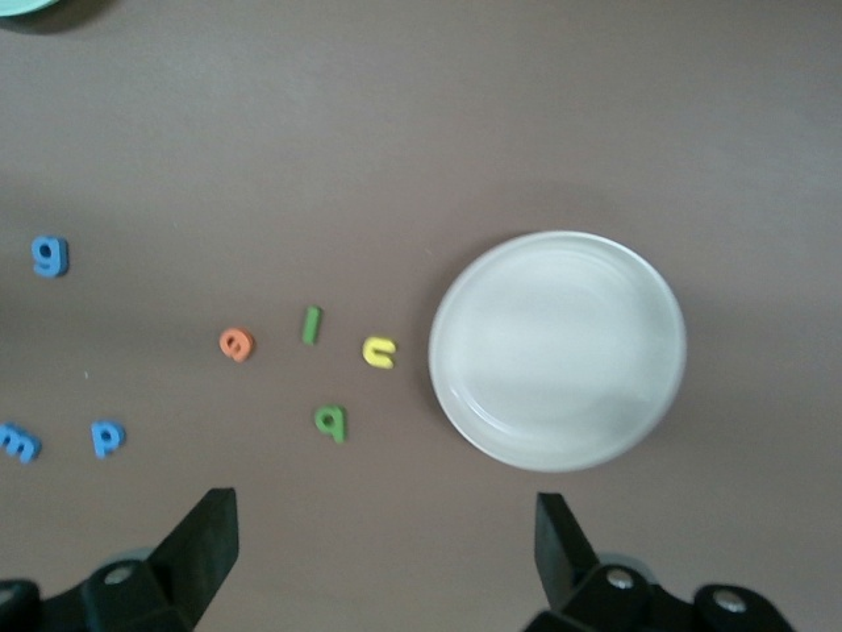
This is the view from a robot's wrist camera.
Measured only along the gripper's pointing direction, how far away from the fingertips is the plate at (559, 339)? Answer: Looks like 255 mm.
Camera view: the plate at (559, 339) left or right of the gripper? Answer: Looks like right.
